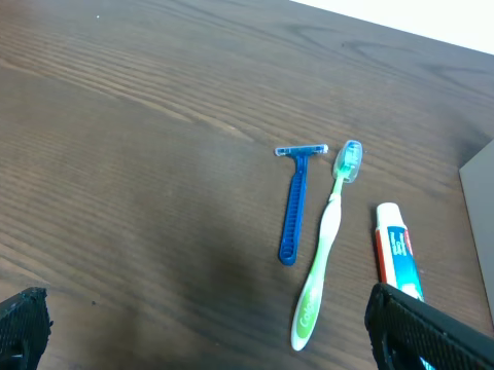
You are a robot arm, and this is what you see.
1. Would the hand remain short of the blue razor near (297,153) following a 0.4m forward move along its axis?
No.
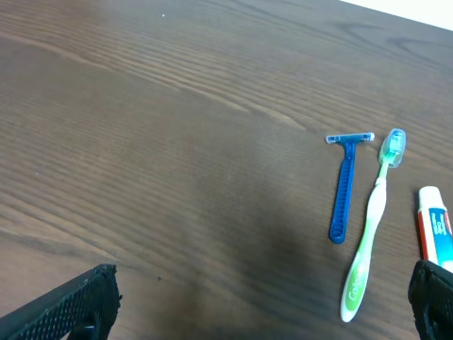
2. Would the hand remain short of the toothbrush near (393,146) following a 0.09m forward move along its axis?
Yes.
